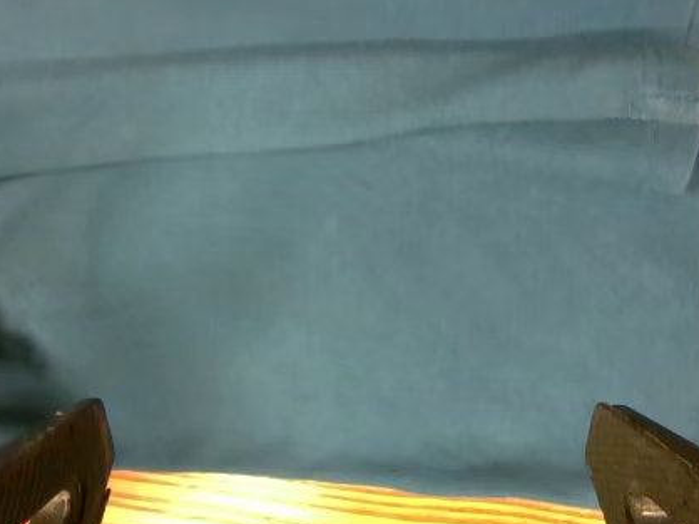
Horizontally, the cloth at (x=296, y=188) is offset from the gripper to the left.
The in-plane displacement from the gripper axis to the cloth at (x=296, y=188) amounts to 4 cm left and 3 cm down.
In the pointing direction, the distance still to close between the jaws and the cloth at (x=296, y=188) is 20 cm.
